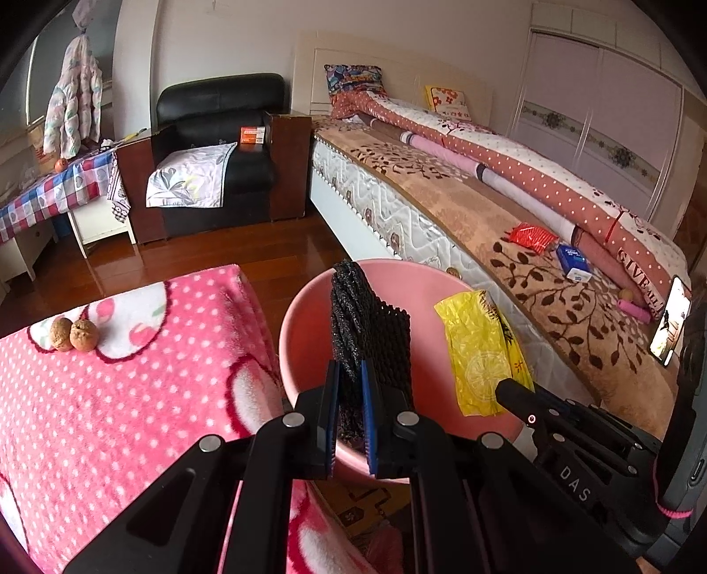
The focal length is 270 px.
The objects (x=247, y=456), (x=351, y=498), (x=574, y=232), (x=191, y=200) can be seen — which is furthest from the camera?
(x=191, y=200)

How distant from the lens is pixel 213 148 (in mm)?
1087

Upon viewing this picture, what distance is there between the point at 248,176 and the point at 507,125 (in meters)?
2.63

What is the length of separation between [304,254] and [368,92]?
0.94 metres

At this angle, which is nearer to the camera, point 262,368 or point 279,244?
point 262,368

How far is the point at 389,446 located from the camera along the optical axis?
0.235ft

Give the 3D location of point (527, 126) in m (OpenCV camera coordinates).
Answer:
(1.836, -1.817, 1.964)

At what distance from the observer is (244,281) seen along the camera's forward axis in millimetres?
287

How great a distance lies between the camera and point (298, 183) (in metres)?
1.21

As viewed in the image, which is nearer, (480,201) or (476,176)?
(480,201)

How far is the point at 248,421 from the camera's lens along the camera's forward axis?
6.67 inches

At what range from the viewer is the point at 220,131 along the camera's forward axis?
3.902ft

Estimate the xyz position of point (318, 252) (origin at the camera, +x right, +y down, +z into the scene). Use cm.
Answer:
(-14.5, -20.8, 117.3)

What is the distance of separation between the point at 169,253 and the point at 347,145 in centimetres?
92.1

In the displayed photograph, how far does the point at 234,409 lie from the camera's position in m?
0.17

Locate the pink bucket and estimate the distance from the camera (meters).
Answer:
[305,318], 0.233 meters

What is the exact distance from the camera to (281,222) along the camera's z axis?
1305 mm

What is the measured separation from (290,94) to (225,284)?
1.70 meters
